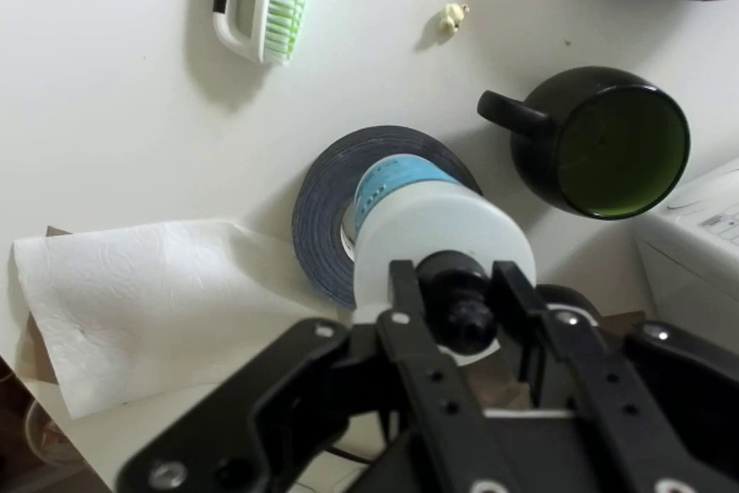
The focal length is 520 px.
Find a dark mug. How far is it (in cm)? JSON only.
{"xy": [608, 144], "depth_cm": 41.5}
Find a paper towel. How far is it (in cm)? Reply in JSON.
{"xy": [161, 301], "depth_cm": 46.0}
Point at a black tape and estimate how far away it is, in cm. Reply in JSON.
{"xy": [322, 226], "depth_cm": 41.5}
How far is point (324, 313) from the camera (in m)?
0.459
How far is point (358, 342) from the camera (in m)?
0.125
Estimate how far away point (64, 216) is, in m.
0.462
